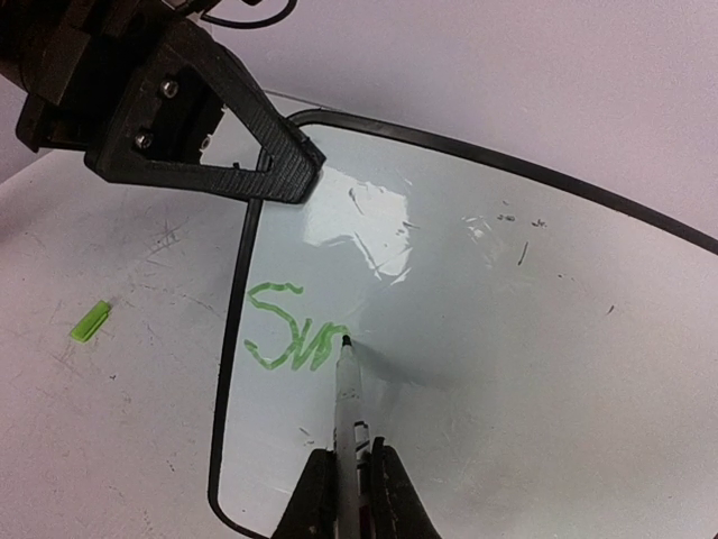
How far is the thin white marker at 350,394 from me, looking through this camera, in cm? 11.0 cm from the camera.
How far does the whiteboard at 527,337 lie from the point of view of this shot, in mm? That's 124 mm.
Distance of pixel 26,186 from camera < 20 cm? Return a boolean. false
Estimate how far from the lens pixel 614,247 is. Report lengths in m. It's 0.110 m away.
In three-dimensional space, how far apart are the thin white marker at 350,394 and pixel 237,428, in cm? roughly 6.8 cm
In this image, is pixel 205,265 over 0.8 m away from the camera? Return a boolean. false
